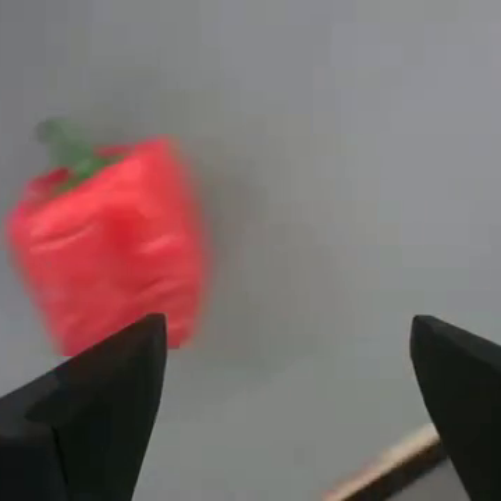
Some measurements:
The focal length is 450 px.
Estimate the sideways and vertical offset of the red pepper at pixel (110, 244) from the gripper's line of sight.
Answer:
2 in to the left; 0 in up
